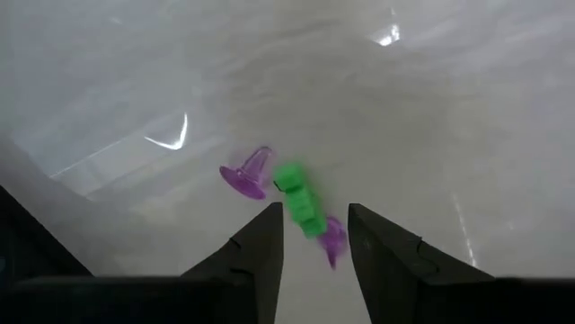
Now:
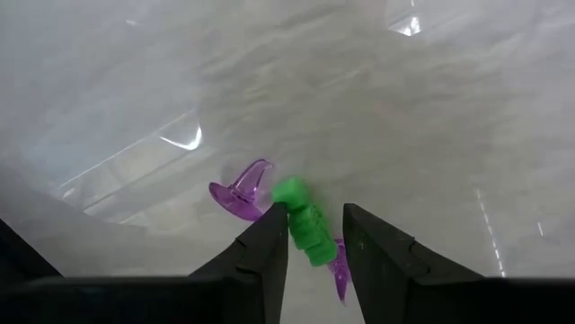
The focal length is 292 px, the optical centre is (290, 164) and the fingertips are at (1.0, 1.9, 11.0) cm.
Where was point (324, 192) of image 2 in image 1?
[317, 176]
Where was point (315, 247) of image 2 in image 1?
[309, 221]
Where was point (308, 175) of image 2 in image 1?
[304, 162]
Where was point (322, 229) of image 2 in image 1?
[316, 207]
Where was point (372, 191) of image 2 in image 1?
[358, 177]
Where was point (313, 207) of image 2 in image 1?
[308, 188]
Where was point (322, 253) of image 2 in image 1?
[314, 226]
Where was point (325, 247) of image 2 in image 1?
[318, 222]
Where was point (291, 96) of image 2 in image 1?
[291, 94]
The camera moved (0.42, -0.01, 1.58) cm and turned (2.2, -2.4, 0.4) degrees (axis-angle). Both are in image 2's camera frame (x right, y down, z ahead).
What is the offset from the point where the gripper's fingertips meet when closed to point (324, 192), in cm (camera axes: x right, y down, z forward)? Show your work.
In image 1: (317, 176)
Lens distortion: small
With the camera's turn undone = (317, 176) rotated by (-2.2, 2.4, -0.4) degrees = (330, 187)
Shift in x = 330 - 324 = 6 px, too small to triangulate
Depth by eye ≈ 11.4 cm
Right of the camera = (x - centre x) · depth / focal length = (324 - 290) · 11.4 / 292 = 1.3 cm
Down from the camera = (y - centre y) · depth / focal length = (192 - 164) · 11.4 / 292 = 1.1 cm
From the fingertips = (right, down, depth) - fingertips = (1.3, 1.1, 11.4) - (1.0, 1.9, 11.0) = (0.3, -0.8, 0.4) cm
Between the fingers? maybe
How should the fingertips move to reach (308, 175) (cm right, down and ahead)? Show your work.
In image 1: (304, 162)
Lens distortion: small
With the camera's turn undone = (304, 162) rotated by (-2.2, 2.4, -0.4) degrees = (316, 173)
Shift in x = 316 - 308 = 8 px, too small to triangulate
Depth by eye ≈ 11.1 cm
Right of the camera = (x - centre x) · depth / focal length = (308 - 290) · 11.1 / 292 = 0.7 cm
Down from the camera = (y - centre y) · depth / focal length = (175 - 164) · 11.1 / 292 = 0.4 cm
From the fingertips = (right, down, depth) - fingertips = (0.7, 0.4, 11.1) - (1.0, 1.9, 11.0) = (-0.3, -1.5, 0.1) cm
Between the fingers? maybe
